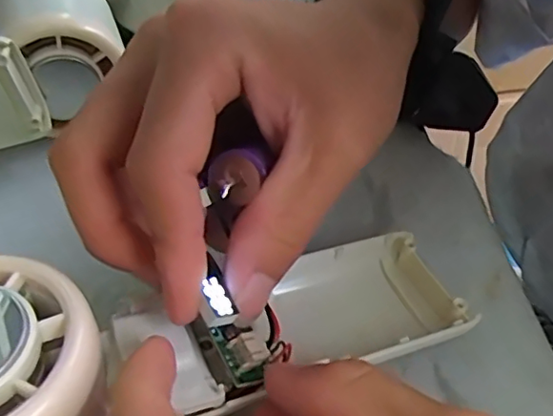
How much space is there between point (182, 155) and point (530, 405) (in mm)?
127

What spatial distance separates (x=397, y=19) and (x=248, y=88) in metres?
0.076

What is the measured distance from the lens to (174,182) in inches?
5.57

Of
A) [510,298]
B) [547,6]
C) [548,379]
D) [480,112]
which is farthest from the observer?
[547,6]

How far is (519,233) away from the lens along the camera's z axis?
296 mm

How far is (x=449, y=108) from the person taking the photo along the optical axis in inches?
9.71

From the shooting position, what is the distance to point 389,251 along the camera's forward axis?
0.673 feet

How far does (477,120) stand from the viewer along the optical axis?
0.808ft

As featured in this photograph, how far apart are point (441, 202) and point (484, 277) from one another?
0.037 metres

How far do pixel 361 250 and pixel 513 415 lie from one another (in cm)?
6.9

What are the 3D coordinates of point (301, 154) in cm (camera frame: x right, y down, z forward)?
(0.7, -1.5, 15.6)

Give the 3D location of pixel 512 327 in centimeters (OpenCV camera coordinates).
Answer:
(7.9, 4.0, 19.3)

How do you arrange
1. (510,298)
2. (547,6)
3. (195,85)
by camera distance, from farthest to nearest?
(547,6) → (510,298) → (195,85)

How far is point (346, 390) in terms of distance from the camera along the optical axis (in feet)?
0.414

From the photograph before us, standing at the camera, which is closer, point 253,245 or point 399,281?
point 253,245

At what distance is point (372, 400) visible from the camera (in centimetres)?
12.2

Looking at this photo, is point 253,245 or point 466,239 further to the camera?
point 466,239

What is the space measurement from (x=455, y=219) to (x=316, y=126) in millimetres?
94

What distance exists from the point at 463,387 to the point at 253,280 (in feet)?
0.255

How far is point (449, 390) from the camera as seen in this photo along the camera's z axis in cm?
17.8

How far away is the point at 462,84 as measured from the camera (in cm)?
24.4

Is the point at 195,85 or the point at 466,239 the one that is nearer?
the point at 195,85

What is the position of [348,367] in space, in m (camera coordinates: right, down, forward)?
(0.016, 0.036, 0.132)
